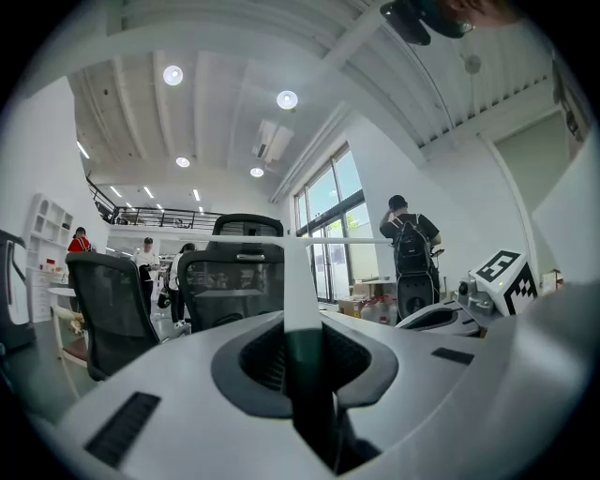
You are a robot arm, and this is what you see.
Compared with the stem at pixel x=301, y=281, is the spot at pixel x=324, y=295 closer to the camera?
No.
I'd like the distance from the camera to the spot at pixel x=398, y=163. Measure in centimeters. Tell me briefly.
It's about 201 cm away.
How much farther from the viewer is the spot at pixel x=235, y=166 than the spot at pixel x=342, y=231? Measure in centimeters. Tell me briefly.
The gap is 145 cm.
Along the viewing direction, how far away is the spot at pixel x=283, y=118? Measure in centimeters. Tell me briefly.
347 cm or so.
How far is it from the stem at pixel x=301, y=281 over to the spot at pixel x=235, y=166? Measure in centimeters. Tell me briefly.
About 652 cm.
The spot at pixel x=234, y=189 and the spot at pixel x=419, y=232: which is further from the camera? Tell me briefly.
I'd go with the spot at pixel x=234, y=189.
